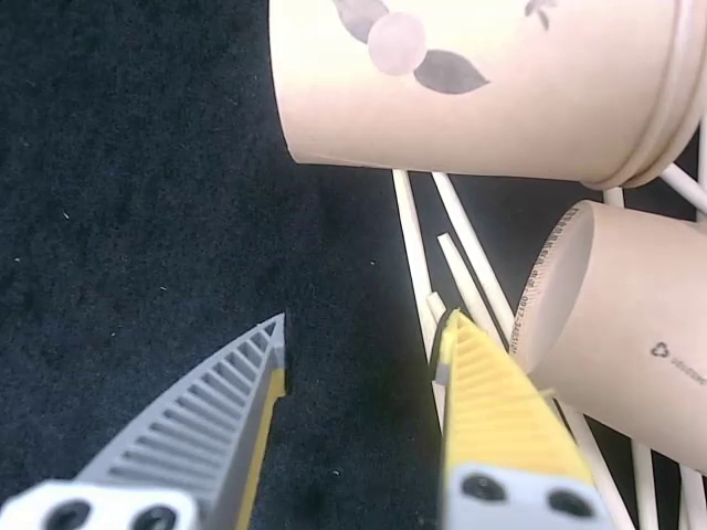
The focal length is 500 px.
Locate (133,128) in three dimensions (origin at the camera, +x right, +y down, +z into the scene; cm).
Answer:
(-7.0, -4.4, 17.1)

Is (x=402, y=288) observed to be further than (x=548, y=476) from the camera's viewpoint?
Yes

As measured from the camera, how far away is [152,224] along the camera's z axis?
0.554 feet

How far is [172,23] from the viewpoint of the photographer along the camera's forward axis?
0.567ft

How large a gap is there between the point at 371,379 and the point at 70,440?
10.0 cm

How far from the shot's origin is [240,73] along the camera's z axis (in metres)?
0.172

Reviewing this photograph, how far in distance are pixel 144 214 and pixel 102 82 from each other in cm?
4.8

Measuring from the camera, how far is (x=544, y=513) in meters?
0.077

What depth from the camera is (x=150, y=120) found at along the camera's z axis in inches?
6.73

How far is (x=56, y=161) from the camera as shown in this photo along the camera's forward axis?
0.170 metres

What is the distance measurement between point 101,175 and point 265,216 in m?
0.057

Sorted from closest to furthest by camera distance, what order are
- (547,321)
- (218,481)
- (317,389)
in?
(218,481)
(547,321)
(317,389)

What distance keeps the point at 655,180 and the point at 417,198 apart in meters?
0.081

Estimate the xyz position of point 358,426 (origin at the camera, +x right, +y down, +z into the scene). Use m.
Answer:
(0.006, 0.055, 0.163)

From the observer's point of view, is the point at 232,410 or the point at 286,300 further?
the point at 286,300

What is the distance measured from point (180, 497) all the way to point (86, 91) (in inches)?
5.85

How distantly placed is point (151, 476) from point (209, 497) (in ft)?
0.035

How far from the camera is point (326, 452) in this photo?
0.533ft

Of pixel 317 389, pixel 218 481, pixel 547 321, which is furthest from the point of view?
pixel 317 389

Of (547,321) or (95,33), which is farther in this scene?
(95,33)

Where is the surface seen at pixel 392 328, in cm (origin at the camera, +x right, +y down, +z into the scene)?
(1.7, 2.3, 16.5)

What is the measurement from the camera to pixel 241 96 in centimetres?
17.2

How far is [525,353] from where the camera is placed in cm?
12.9
